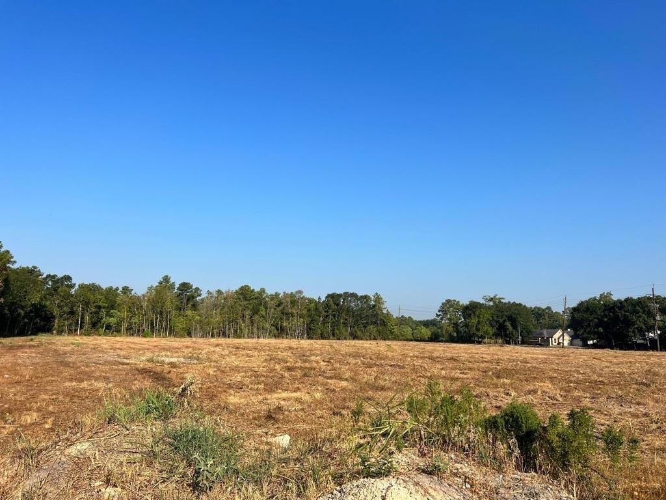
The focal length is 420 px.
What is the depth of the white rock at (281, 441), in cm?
775.0
